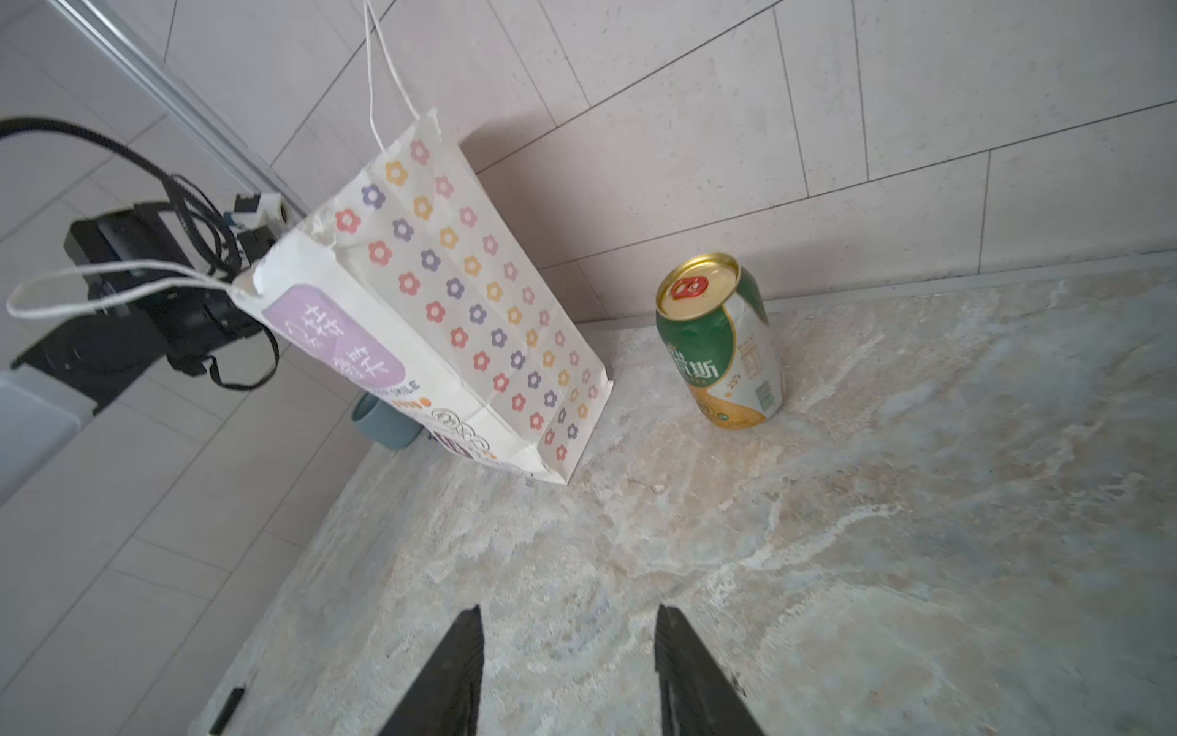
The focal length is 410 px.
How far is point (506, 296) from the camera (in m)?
0.319
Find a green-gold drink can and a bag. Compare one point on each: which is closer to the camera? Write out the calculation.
Green-gold drink can: pixel (722, 344), depth ≈ 25.3 cm
Bag: pixel (446, 299), depth ≈ 28.0 cm
Comparison: 25.3 < 28.0
Closer to the camera: green-gold drink can
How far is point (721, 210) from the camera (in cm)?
35.1
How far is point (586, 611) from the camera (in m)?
0.306
